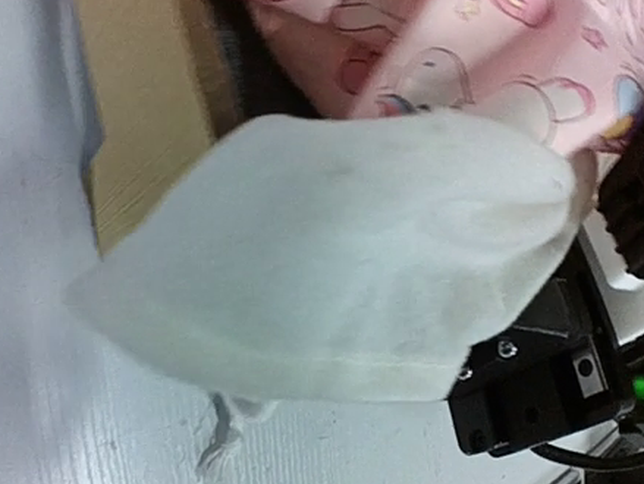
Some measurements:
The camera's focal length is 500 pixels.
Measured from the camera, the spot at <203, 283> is 8.3 centimetres away.
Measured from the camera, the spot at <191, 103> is 11.8 centimetres away.
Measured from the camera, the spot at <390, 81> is 11.6 centimetres away.
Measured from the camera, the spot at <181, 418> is 19.9 centimetres away.
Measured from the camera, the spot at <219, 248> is 8.3 centimetres away.
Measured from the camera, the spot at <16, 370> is 16.0 centimetres away.
